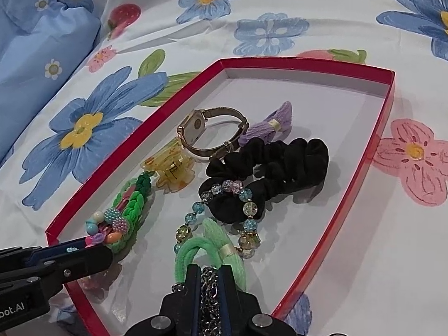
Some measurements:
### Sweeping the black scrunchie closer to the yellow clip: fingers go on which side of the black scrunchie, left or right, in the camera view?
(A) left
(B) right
(B)

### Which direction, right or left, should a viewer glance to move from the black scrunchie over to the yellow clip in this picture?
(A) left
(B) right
(A)

